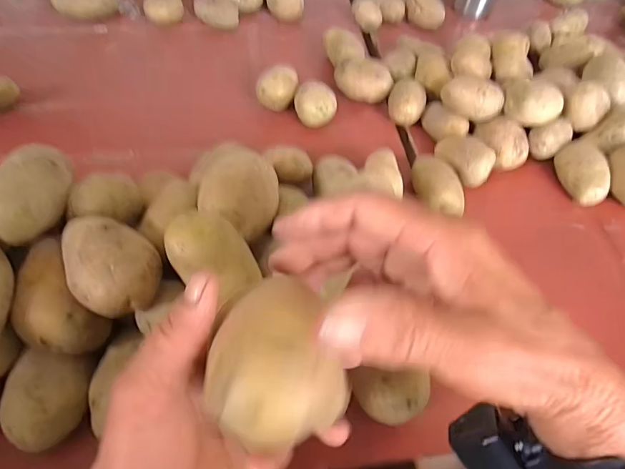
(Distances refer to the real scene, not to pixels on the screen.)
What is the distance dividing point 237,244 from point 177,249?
0.137ft

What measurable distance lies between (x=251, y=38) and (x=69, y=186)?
16.85 inches

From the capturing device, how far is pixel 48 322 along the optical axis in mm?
273

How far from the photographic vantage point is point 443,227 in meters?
0.17

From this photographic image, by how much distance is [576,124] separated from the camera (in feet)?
1.62

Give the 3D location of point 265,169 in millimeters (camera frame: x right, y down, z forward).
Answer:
(-41, -57, 350)

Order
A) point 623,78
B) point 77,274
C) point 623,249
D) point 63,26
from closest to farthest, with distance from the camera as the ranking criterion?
point 77,274 < point 623,249 < point 623,78 < point 63,26

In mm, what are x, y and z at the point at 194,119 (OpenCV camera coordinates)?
(-152, -149, 516)

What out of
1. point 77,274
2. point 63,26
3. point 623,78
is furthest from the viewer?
point 63,26

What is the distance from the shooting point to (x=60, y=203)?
30.8cm

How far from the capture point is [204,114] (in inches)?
20.66

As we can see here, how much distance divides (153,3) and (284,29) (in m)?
0.20

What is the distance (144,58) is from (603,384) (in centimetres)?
65.4

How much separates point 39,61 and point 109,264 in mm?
481

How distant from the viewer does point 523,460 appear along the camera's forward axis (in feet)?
0.68

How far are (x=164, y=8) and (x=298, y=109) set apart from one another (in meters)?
0.31

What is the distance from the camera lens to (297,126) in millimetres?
519

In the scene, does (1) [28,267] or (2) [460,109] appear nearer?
(1) [28,267]

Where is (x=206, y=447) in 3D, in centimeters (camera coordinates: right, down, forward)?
(-5.3, 10.7, 20.2)

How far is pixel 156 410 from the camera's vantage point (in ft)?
0.57

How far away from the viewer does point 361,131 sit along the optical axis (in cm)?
52.5

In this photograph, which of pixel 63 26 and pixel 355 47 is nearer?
pixel 355 47

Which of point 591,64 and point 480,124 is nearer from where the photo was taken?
point 480,124
